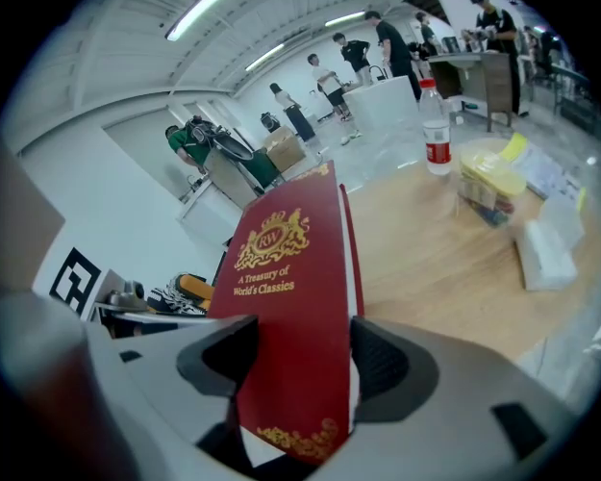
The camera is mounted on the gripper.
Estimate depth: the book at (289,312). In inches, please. about 4.2 in
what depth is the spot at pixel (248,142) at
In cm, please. about 326.5 cm
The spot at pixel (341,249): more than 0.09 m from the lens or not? yes
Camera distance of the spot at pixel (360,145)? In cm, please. about 155.9 cm
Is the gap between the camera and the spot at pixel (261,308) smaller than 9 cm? no
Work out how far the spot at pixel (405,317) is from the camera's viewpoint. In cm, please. about 17.4 cm
